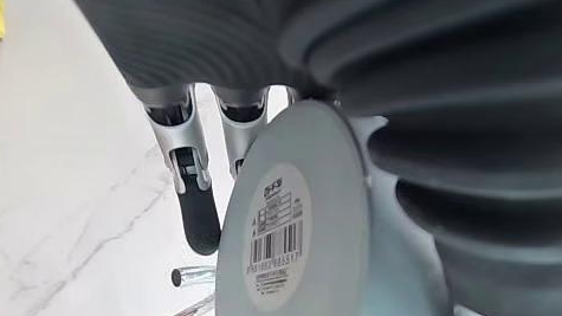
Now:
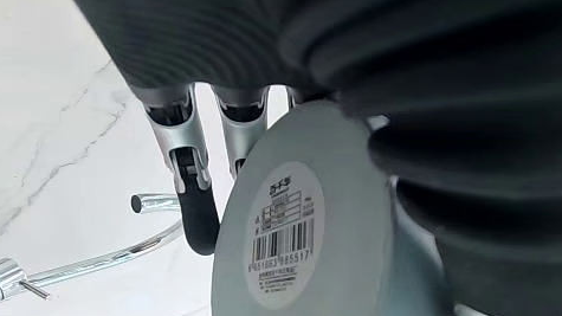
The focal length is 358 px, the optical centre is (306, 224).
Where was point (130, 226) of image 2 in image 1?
[169, 300]
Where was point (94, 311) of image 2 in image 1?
out of view
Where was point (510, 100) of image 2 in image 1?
on the gripper
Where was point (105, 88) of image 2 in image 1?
[151, 167]
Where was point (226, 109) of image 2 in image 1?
on the gripper
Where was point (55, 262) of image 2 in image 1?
out of view
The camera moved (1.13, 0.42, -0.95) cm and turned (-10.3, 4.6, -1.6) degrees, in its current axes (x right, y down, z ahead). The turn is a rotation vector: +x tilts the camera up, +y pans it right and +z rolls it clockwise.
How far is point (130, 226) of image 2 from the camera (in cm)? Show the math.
In image 1: (169, 300)
Lens distortion: small
With the camera's turn undone = (169, 300) rotated by (10.3, -4.6, 1.6) degrees = (137, 232)
Disparity in x = 137 - 130 = 7 px, too small to triangulate
Estimated depth ≈ 57.2 cm
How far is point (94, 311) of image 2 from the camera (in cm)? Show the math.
In image 1: out of view, so can't triangulate
Estimated depth ≈ 52.4 cm
